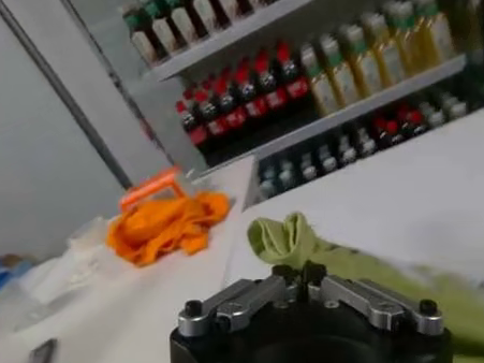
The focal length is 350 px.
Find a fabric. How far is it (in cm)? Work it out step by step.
Position in the image: (163, 226)
Endpoints: (107, 242), (226, 213)
Apparent size = sqrt((226 - 107)^2 + (242 - 213)^2) = 122 px
Physical size ≈ 24.2 cm
Depth = focal length * physical size / apparent size = 350 * 24.2 / 122 = 69.4 cm
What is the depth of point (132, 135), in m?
1.61
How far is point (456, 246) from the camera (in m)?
0.38
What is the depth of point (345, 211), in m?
0.52
